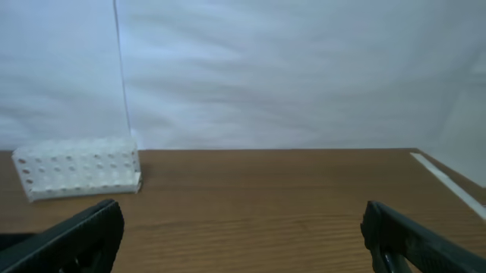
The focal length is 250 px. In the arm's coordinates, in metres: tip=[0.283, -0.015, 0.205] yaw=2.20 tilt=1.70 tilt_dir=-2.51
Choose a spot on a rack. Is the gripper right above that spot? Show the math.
Rack: pixel (77, 167)
Spot straight below the gripper: below the picture
Gap right in the picture ~ -0.280 m
Gap up in the picture ~ 0.288 m
Picture right, in the arm's axes = (cos(yaw), sin(yaw)) = (cos(2.20), sin(2.20)) = (-0.589, 0.808)
Picture up, in the arm's axes = (-sin(yaw), cos(yaw)) = (-0.808, -0.589)
Move = gap right * picture right + gap up * picture up = -0.280 * (-0.589, 0.808) + 0.288 * (-0.808, -0.589) = (-0.068, -0.396) m
New position = tip + move = (0.283, -0.015) + (-0.068, -0.396) = (0.215, -0.411) m
Length of the move = sqrt((-0.068)**2 + (-0.396)**2) = 0.402 m
Lined up (within 0.02 m)? 0.402 >= 0.02, so no
